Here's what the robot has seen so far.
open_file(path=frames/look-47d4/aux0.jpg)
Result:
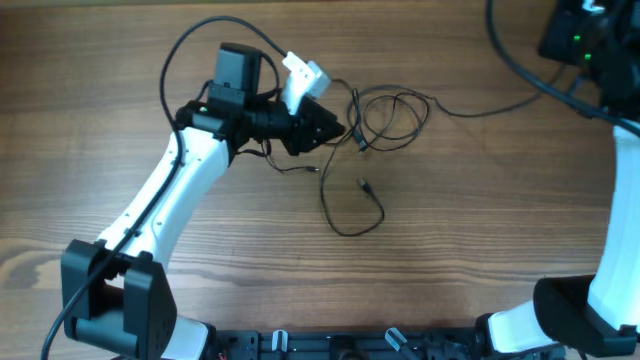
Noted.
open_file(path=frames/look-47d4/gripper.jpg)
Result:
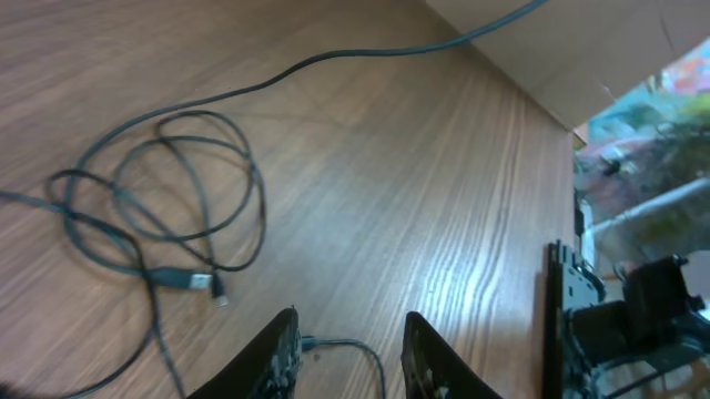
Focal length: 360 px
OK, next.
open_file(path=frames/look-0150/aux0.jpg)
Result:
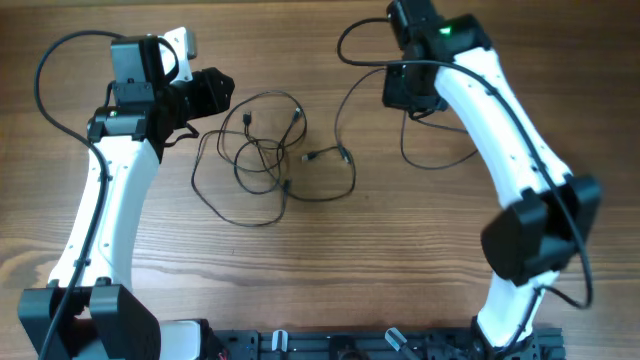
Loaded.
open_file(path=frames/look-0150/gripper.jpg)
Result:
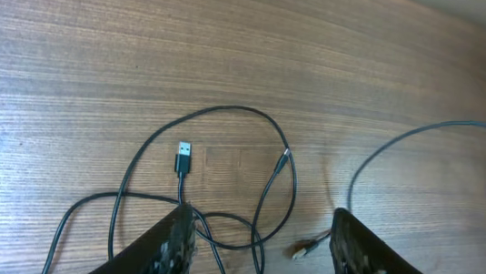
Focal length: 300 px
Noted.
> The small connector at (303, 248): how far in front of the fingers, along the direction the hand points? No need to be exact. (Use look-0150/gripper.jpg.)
0.15 metres.
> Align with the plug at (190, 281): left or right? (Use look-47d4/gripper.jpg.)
Left.
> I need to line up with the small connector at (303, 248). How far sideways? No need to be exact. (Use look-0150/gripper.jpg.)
Right 0.04 metres.
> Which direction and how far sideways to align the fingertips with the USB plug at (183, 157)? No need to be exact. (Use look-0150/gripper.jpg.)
Left 0.08 metres.
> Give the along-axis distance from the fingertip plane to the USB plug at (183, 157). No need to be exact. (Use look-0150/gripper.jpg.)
0.17 metres.
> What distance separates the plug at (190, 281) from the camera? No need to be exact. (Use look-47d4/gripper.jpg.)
0.28 metres.
